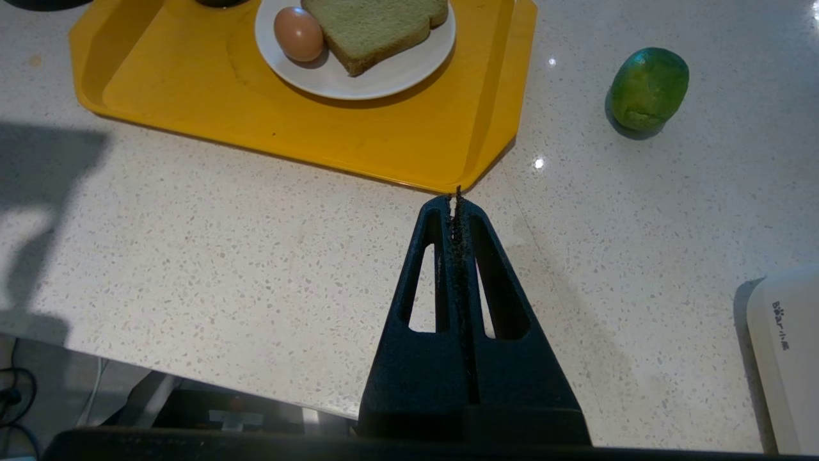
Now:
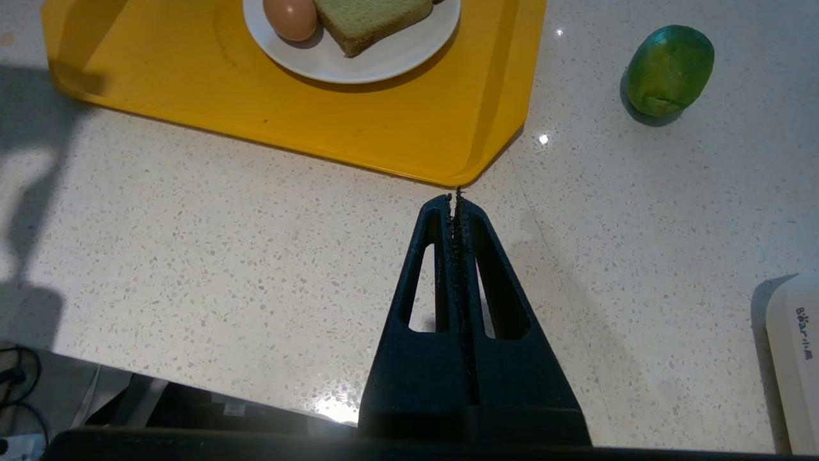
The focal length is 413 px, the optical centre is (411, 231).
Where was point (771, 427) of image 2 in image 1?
[756, 419]
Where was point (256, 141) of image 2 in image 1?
[265, 152]
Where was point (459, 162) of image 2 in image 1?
[456, 171]
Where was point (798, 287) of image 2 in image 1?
[773, 284]
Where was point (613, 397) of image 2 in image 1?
[604, 391]
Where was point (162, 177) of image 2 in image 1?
[176, 185]
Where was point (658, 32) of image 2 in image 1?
[637, 53]
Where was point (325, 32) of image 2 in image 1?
[330, 53]
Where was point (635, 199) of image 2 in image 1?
[621, 206]
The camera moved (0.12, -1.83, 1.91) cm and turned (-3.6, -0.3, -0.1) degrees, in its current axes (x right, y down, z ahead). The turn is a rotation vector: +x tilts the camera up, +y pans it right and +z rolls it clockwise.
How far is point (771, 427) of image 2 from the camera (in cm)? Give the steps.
In image 1: (756, 419)
Lens distortion: small
Without the rotation = (756, 419) rotated by (3.6, 0.3, 0.1) degrees = (750, 390)
Shift in y = 390 − 427 = -37 px
Pixels from centre = 390 − 231 = 159 px
Depth = (focal length × move down − pixels from centre × move ahead) ÷ shift = (413 × (-1.83) − 159 × 1.91) ÷ (-37) = (-755.79 − 303.69) ÷ (-37) = -1059.48 ÷ (-37) = 28.6 cm
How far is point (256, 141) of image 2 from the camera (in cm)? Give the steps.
In image 1: (265, 152)
Lens distortion: small
Without the rotation = (265, 152) rotated by (3.6, 0.3, 0.1) degrees = (266, 125)
Shift in y = 125 − 141 = -16 px
Pixels from centre = 125 − 231 = -106 px
Depth = (focal length × move down − pixels from centre × move ahead) ÷ shift = (413 × (-1.83) − (-106) × 1.91) ÷ (-16) = (-755.79 − (-202.46)) ÷ (-16) = -553.33 ÷ (-16) = 34.6 cm
